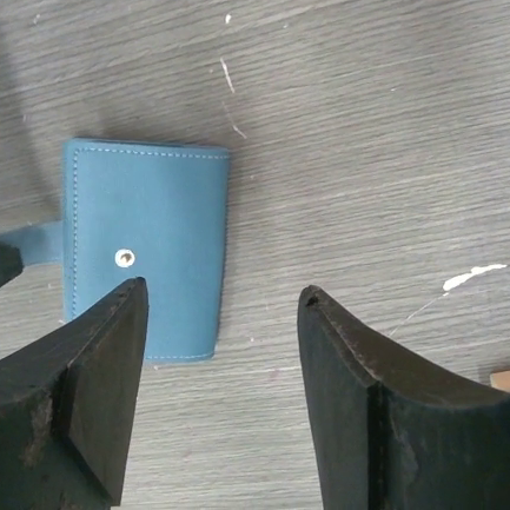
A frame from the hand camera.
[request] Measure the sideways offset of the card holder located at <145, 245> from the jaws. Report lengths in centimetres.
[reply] 3.5 centimetres left.
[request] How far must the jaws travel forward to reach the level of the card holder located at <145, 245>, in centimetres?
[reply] 6.2 centimetres.
